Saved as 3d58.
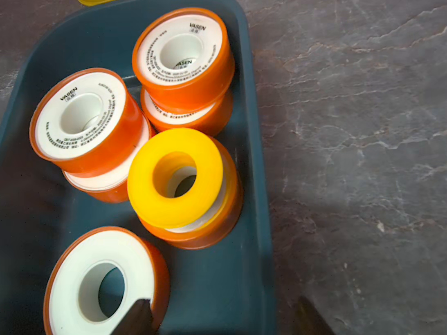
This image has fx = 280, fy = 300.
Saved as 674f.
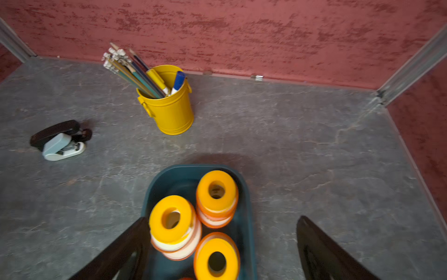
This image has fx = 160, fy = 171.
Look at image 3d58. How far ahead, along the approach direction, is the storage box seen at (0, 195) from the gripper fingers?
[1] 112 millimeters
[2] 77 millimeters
[2] 77 millimeters
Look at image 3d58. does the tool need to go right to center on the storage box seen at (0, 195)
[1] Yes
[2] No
[2] No
